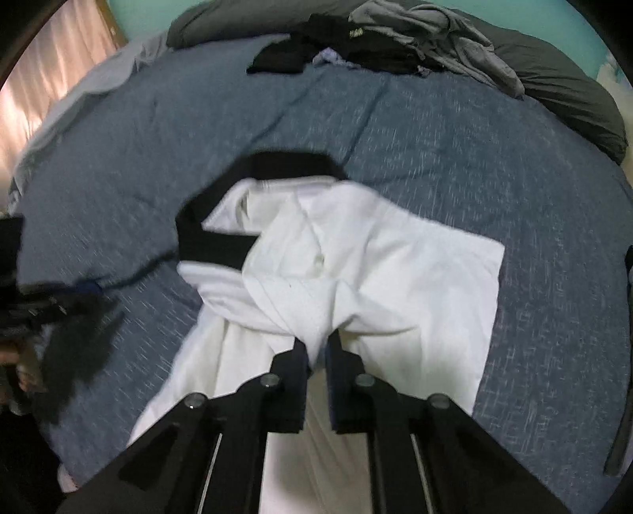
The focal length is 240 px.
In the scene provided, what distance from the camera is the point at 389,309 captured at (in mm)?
153

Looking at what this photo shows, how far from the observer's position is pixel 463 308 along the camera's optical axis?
15.6cm

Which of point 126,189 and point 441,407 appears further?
point 126,189

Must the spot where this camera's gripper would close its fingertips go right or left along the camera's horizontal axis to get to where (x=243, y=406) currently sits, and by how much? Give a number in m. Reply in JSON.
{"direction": "left", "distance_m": 0.023}

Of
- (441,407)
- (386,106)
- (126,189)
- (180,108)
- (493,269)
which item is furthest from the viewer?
(180,108)

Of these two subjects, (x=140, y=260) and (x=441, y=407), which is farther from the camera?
(x=140, y=260)

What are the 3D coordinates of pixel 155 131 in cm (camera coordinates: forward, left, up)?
(30.2, 27.2, 23.7)

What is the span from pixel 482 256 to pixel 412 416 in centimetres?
17.3

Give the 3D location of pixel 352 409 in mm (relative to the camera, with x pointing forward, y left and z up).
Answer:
(70, -13, -47)

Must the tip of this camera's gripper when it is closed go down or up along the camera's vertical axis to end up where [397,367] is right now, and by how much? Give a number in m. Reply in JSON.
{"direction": "down", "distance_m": 0.027}

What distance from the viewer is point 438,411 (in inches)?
2.38

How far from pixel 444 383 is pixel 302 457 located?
0.108 m

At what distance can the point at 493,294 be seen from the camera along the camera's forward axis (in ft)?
0.528

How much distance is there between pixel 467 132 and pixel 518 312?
271mm

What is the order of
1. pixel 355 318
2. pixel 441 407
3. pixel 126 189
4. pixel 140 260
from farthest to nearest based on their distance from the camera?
pixel 126 189
pixel 140 260
pixel 355 318
pixel 441 407

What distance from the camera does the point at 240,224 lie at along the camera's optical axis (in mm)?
195

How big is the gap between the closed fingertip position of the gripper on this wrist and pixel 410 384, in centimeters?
7.3

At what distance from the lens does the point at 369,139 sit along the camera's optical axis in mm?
253

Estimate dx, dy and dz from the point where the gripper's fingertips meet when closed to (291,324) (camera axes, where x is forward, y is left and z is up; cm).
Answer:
(0.4, 1.3, 0.5)

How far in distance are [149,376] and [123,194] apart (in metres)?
0.249

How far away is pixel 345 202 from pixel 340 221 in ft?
0.052

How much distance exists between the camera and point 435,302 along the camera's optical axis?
0.159 m

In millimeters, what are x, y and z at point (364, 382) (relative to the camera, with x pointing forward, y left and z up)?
(79, -19, -41)

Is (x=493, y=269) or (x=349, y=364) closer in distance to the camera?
(x=349, y=364)

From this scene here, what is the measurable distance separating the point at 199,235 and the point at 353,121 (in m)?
0.237

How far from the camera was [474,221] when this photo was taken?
0.659 ft

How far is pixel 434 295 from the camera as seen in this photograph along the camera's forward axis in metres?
0.161
